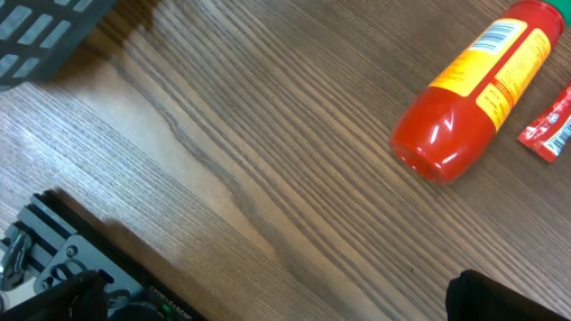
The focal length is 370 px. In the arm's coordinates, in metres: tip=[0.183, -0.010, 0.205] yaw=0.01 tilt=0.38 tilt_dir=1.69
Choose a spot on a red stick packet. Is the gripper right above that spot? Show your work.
Red stick packet: at (552, 128)
Going straight down, the gripper lands at: (292, 181)
Offset right in the image ≈ 0.207 m
Offset up in the image ≈ 0.048 m
Image right, in the arm's axes = (cos(yaw), sin(yaw)) = (cos(0.01), sin(0.01)) = (1.000, 0.010)
Image up, in the arm's axes = (-sin(yaw), cos(yaw)) = (-0.010, 1.000)
Move = offset right × image right + offset up × image up = 0.207 × (1.000, 0.010) + 0.048 × (-0.010, 1.000) = (0.207, 0.050) m
Goal = tip + move = (0.183, -0.010) + (0.207, 0.050) = (0.390, 0.040) m
Length of the move = √(0.207² + 0.050²) = 0.213 m
Lined up (within 0.02 m)? 0.213 ≥ 0.02, so no
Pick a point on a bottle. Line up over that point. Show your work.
Bottle: at (454, 117)
Going straight down, the gripper lands at: (292, 181)
Offset right in the image ≈ 0.113 m
Offset up in the image ≈ 0.054 m
Image right, in the arm's axes = (cos(yaw), sin(yaw)) = (cos(0.01), sin(0.01)) = (1.000, 0.010)
Image up, in the arm's axes = (-sin(yaw), cos(yaw)) = (-0.010, 1.000)
Move = offset right × image right + offset up × image up = 0.113 × (1.000, 0.010) + 0.054 × (-0.010, 1.000) = (0.112, 0.055) m
Goal = tip + move = (0.183, -0.010) + (0.112, 0.055) = (0.295, 0.045) m
Length of the move = √(0.112² + 0.055²) = 0.125 m
Already lined up (within 0.02 m)? 0.125 ≥ 0.02, so no
